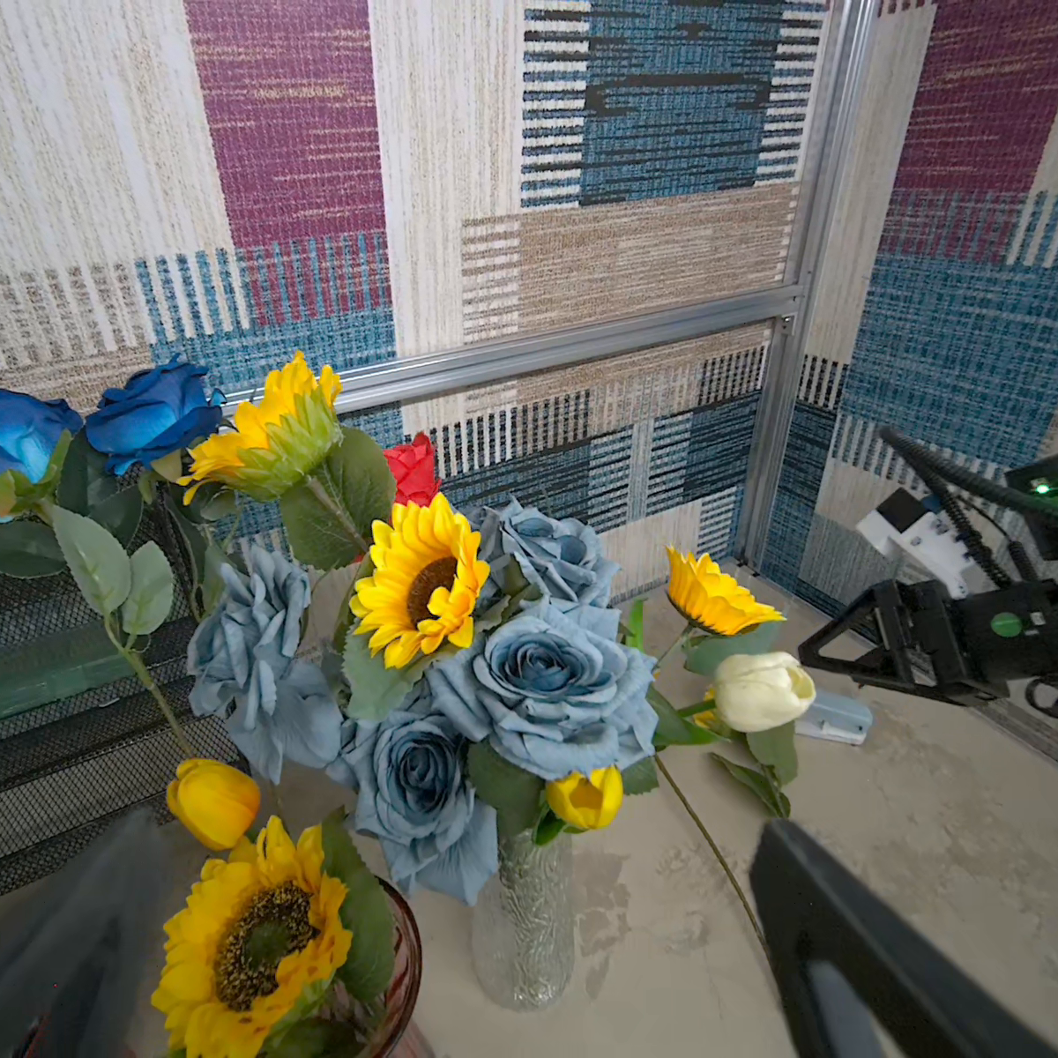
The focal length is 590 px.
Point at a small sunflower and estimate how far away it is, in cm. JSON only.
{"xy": [422, 545], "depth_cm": 27.5}
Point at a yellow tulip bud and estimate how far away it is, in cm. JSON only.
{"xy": [211, 795], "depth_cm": 28.4}
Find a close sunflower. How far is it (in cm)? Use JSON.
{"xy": [264, 457], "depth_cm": 26.4}
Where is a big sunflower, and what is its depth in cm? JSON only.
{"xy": [257, 938], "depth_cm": 26.6}
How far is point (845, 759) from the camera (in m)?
0.63
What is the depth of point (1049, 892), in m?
0.51
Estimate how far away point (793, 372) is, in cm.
82.8
